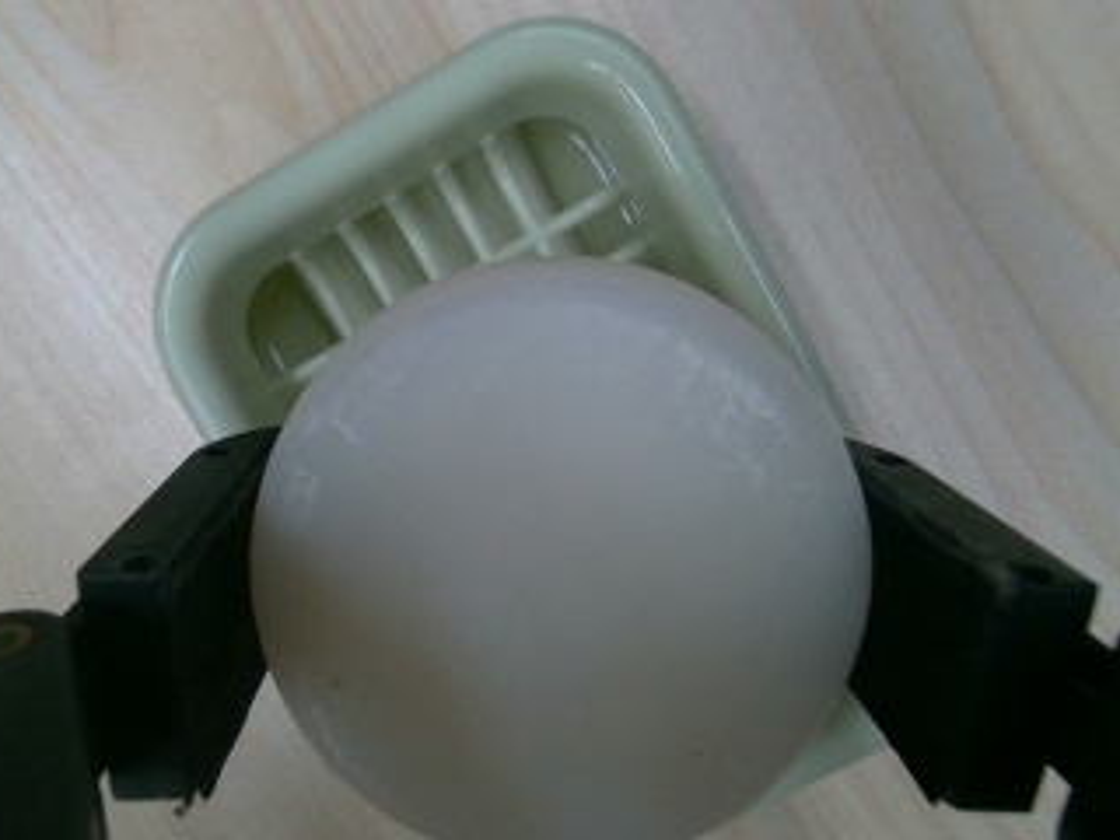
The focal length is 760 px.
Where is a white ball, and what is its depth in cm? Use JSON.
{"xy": [561, 554], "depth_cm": 7.4}
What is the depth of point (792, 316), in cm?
10.8
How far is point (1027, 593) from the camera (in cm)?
6.4
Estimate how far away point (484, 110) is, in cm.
10.7
